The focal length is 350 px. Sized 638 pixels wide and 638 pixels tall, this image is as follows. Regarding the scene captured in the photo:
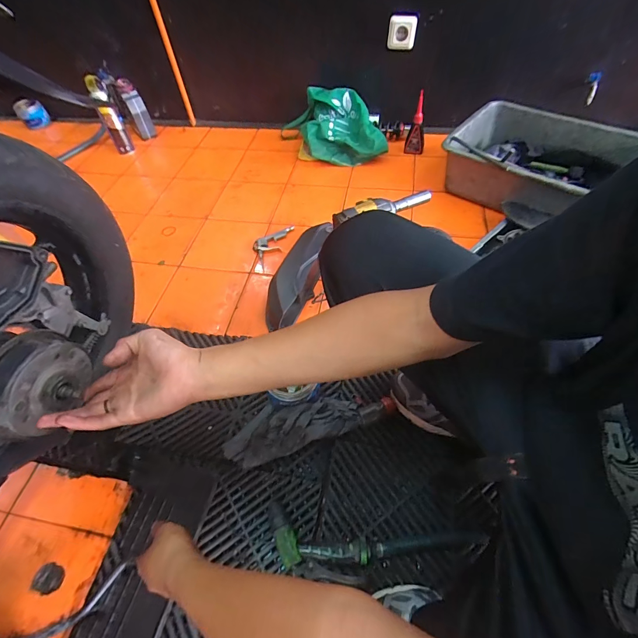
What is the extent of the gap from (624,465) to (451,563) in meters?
0.388

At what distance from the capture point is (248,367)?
1.152 feet

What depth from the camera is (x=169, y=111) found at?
4.287ft

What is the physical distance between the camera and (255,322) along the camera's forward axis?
79.6 cm

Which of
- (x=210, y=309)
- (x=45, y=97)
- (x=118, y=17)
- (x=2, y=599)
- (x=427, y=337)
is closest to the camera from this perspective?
(x=427, y=337)

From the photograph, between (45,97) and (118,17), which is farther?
(45,97)

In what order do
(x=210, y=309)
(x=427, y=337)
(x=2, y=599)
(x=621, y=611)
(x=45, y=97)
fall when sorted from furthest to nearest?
(x=45, y=97)
(x=210, y=309)
(x=2, y=599)
(x=427, y=337)
(x=621, y=611)

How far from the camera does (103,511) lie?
570mm

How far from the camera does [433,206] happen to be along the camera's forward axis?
1.007 metres

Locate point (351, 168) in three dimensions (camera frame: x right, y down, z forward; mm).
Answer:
(107, -487, 1120)

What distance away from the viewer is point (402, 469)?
23.63 inches

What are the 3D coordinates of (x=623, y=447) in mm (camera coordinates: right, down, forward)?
(203, 85, 230)

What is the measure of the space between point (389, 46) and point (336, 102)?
241 millimetres

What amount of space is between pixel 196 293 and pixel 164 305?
0.079m

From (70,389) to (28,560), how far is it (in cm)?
34.5

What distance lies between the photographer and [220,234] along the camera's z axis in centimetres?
94.0

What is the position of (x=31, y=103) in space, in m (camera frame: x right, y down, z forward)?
(-0.986, -0.739, 1.185)

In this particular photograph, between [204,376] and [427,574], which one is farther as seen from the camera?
[427,574]

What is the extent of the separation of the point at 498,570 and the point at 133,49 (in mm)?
1564

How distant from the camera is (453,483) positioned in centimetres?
57.5

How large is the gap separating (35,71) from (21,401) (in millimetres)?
1342

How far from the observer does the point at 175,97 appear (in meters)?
1.260

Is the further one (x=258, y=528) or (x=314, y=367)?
(x=258, y=528)
